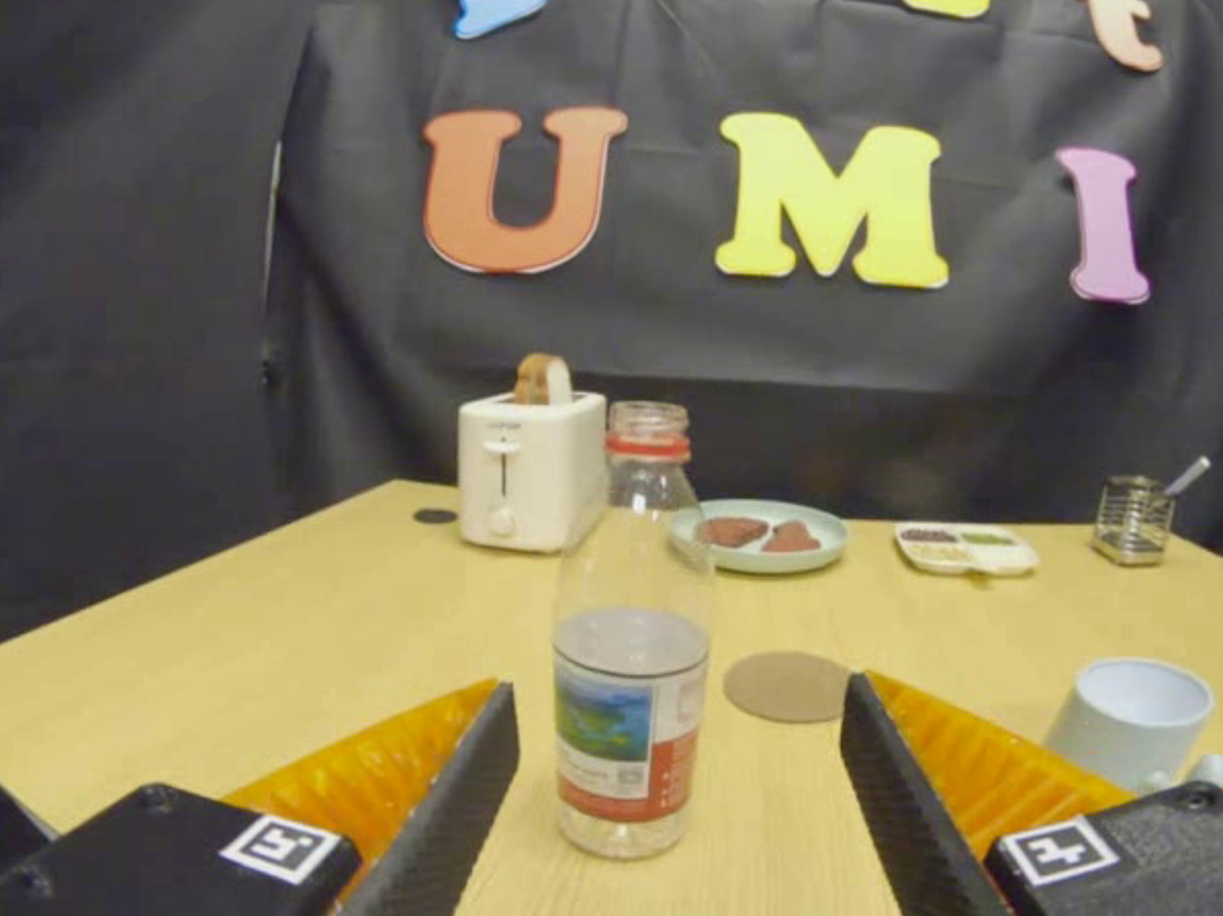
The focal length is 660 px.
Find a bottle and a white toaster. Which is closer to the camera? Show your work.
Bottle: pixel (630, 591), depth ≈ 20.9 cm
White toaster: pixel (530, 448), depth ≈ 65.4 cm
Comparison: 20.9 < 65.4
Answer: bottle
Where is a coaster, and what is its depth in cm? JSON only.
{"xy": [786, 683], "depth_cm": 42.5}
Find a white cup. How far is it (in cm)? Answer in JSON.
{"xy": [1129, 720], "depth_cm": 20.3}
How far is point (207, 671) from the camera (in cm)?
32.2
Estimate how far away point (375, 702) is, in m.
0.343
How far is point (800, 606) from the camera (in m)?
0.576
